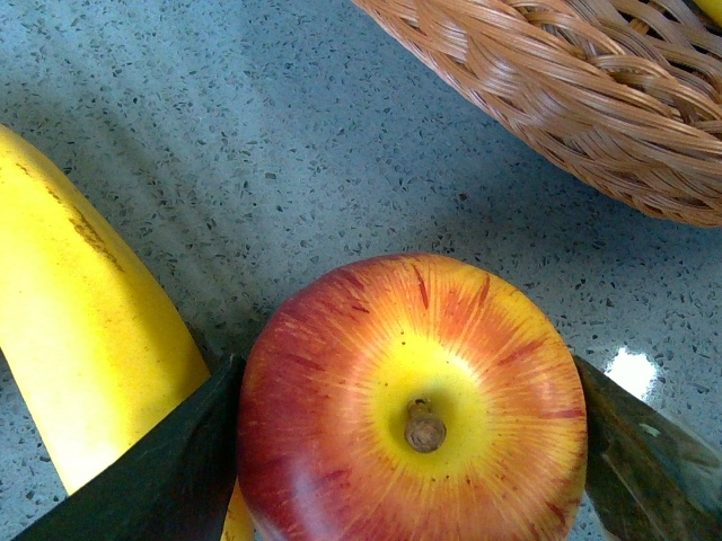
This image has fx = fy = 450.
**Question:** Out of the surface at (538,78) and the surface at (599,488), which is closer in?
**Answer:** the surface at (599,488)

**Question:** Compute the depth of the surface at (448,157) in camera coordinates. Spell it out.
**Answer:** one hundred seventy-eight millimetres

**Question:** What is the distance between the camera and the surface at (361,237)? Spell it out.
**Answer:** one hundred sixty-two millimetres

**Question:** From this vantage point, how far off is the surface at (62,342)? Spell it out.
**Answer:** one hundred one millimetres

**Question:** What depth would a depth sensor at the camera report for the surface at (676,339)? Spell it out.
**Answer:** one hundred sixty-one millimetres

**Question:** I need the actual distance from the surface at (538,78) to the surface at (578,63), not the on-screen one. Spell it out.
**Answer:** ten millimetres

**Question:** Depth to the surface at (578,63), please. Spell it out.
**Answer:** one hundred eleven millimetres

